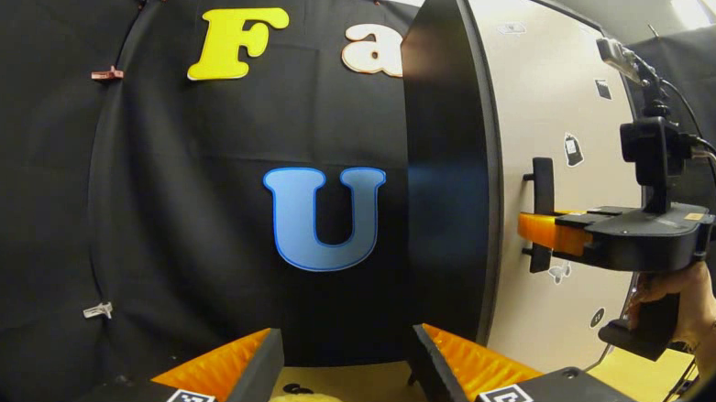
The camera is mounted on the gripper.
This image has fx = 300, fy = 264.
Of the black door handle at [541, 175] and the pale door at [555, 134], the more distant from the viewpoint is the pale door.
From the lens, the tall cabinet at [447, 170] is about 17 inches away.
The z-distance from the camera to pixel [166, 316] is 25 inches.
The distance from the camera to pixel [452, 153] is 16 inches.
The image puts pixel [201, 186] at a depth of 26 inches.
In this photo, of pixel [383, 262] and pixel [492, 207], the more distant one is pixel [383, 262].
Pixel [140, 241] is at a depth of 24 inches.
